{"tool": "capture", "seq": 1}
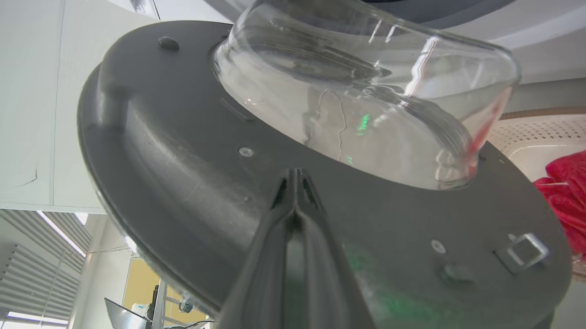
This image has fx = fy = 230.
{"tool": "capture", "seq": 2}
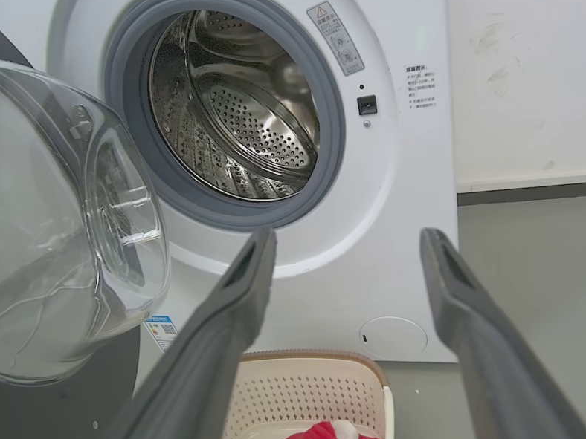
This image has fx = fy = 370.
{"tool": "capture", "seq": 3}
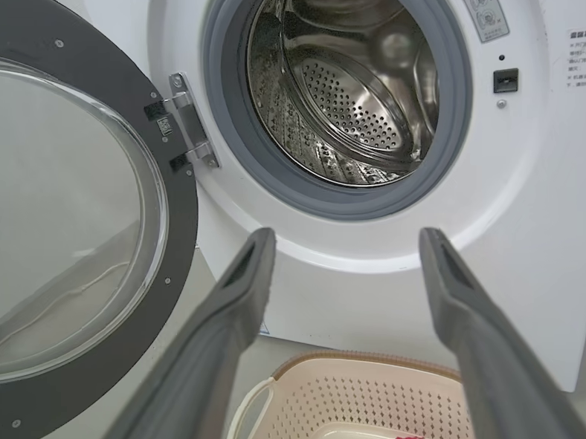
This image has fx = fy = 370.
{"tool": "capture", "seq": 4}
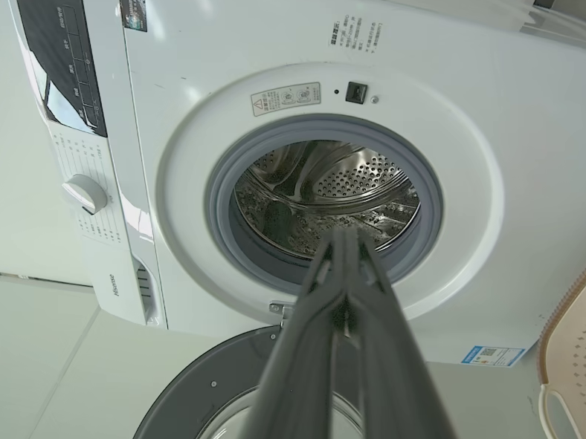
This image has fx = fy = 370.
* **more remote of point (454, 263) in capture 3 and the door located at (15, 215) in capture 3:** The door located at (15, 215) in capture 3.
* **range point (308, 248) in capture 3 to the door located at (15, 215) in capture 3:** 14.3 inches.
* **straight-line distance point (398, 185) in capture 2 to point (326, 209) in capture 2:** 4.6 inches.
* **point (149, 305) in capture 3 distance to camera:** 21.4 inches.
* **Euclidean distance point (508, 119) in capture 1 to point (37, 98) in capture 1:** 55.2 inches.
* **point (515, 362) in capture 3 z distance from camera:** 2.5 inches.
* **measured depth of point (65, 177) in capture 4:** 20.5 inches.
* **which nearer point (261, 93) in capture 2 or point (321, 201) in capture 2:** Point (321, 201) in capture 2.
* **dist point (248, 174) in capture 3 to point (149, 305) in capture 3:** 9.2 inches.
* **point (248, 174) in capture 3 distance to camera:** 22.3 inches.
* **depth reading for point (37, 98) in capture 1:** 31.0 inches.
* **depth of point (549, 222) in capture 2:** 34.8 inches.
